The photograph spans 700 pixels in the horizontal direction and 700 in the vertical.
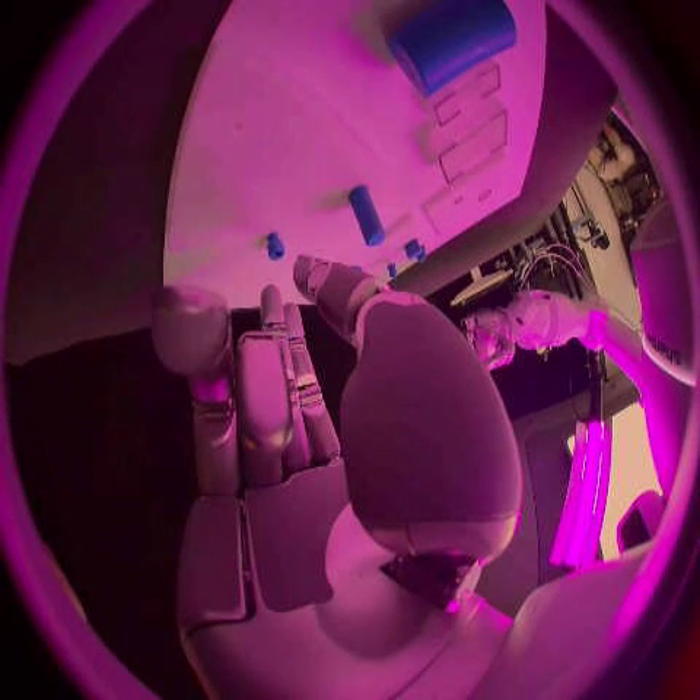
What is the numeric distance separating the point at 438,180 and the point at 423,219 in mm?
64

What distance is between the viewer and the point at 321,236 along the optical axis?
0.656ft

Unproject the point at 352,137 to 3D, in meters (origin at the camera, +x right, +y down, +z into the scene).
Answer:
(0.006, -0.117, 0.107)

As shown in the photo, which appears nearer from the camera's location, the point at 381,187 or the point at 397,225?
the point at 381,187

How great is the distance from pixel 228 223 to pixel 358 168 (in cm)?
10.9

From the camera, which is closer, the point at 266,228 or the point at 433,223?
the point at 266,228

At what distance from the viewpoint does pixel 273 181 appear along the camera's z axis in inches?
4.59

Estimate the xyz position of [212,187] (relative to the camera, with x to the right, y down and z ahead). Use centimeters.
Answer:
(-8.5, -8.4, 9.5)

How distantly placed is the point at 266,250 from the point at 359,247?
0.400 ft

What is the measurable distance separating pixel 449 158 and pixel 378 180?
0.07 meters

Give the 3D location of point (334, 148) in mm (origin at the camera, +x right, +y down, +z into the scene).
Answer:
(-7, -112, 111)

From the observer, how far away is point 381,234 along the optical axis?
0.14 meters

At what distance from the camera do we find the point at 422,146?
0.418 feet

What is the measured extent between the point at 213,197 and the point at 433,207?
0.24 meters

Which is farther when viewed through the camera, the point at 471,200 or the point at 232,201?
the point at 471,200

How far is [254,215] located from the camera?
135mm

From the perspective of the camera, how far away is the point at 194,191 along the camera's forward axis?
0.294ft

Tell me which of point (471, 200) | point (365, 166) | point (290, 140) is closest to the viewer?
point (290, 140)

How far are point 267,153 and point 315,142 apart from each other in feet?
0.10

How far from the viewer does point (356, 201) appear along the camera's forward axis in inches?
5.99

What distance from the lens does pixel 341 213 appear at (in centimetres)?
17.8

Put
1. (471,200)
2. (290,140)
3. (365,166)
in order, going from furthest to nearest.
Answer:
1. (471,200)
2. (365,166)
3. (290,140)

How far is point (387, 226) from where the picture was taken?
0.23 meters
